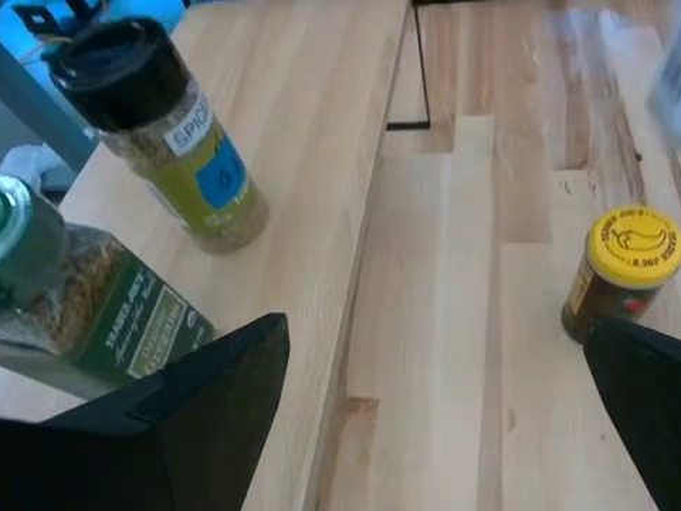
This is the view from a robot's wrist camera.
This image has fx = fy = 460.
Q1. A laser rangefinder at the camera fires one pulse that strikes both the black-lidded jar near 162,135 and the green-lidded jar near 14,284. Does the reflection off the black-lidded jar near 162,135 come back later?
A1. Yes.

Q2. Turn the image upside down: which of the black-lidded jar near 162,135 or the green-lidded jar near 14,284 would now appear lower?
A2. The black-lidded jar.

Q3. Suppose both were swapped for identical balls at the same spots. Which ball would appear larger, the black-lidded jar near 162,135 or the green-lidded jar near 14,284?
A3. The green-lidded jar.

